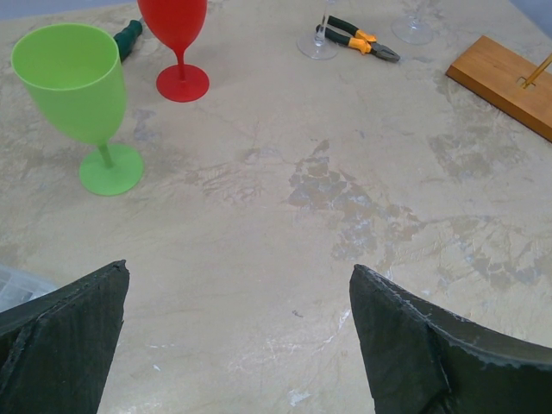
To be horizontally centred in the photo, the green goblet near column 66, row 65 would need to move right.
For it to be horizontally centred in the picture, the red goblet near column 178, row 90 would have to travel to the right.
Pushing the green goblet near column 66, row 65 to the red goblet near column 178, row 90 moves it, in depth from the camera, farther
